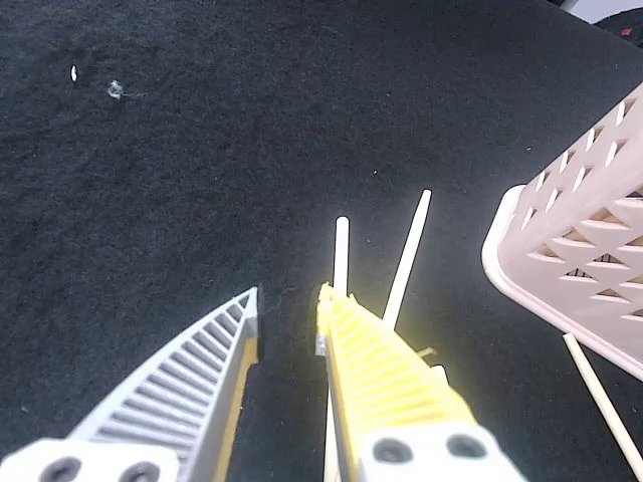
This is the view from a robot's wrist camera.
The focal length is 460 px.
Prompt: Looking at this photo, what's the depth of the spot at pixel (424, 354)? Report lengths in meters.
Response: About 0.194 meters.

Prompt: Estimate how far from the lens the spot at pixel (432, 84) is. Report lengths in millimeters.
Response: About 277 millimeters.

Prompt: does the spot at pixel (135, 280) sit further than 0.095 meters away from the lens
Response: Yes.

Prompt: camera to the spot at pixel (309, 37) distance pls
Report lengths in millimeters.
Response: About 269 millimeters.

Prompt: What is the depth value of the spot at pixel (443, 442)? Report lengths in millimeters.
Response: About 75 millimeters.

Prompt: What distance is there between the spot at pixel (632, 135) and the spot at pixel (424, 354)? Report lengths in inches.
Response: About 4.5 inches.

